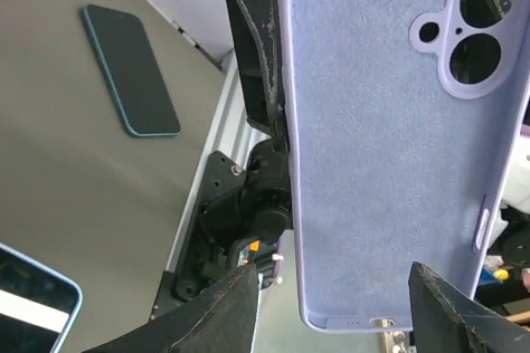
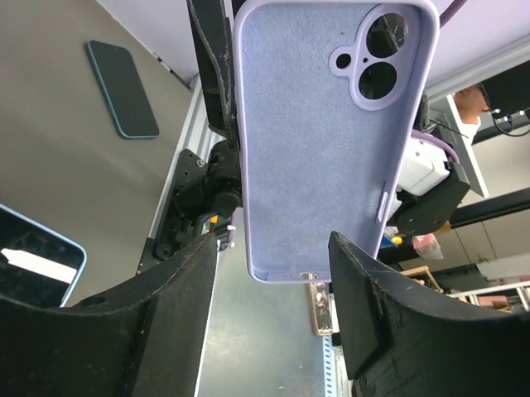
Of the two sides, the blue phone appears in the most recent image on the left.
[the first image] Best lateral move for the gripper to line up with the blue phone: left.
